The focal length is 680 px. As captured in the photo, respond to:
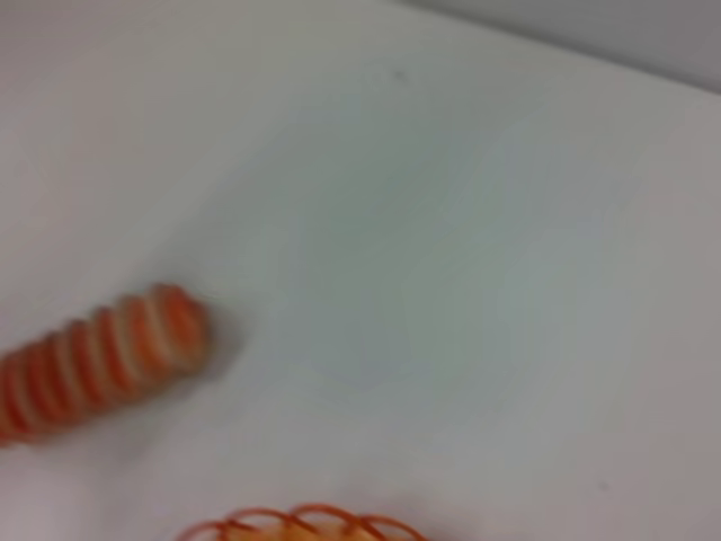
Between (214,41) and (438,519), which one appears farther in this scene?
(214,41)

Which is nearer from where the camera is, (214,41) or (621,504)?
(621,504)

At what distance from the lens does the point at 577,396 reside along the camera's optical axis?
1.058ft

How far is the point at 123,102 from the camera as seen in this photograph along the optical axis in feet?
1.552

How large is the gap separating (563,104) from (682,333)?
14.5cm

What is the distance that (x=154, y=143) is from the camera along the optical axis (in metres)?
0.450

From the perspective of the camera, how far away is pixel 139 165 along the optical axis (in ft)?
1.463

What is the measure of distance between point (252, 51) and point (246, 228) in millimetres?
136

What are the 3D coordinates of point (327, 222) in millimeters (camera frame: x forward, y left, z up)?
(393, 24, 29)

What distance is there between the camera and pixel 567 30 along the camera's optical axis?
1.314ft

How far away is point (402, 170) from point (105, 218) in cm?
19.2

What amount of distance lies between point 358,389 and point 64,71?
1.104 ft

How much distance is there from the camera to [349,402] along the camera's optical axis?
34.8cm

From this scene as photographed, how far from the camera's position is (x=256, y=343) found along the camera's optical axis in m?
0.374

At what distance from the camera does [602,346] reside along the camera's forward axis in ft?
1.079

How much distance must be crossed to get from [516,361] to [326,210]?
0.459ft

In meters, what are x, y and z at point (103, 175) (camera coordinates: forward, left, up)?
(0.450, 0.174, 0.063)

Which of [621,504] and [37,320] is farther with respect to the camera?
[37,320]

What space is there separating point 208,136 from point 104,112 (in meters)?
0.089

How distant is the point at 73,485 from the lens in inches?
14.41

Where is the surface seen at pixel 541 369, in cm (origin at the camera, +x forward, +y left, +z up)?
(33.1, -8.4, -4.7)
